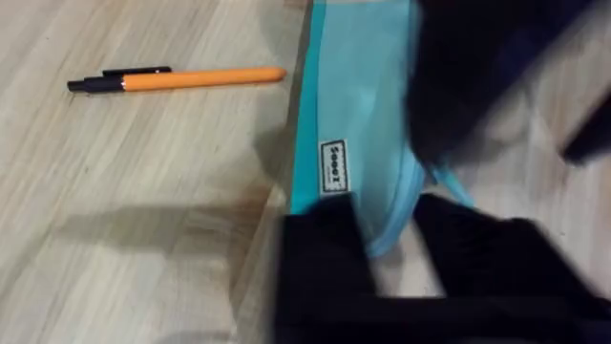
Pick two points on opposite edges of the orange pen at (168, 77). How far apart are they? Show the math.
True size ≈ 14.6 cm
Endpoints: (67, 84), (285, 70)
Apparent size = √((285 - 67)² + (84 - 70)²) = 218 px
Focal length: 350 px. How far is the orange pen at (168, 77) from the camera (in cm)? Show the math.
Distance from the camera = focal length × true size / apparent size = 350 × 14.6 / 218 = 23.4 cm
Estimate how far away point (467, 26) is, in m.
0.10
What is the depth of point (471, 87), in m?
0.10
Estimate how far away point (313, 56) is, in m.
0.25
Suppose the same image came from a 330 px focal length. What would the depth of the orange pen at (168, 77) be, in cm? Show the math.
Distance from the camera = focal length × true size / apparent size = 330 × 14.6 / 218 = 22.1 cm
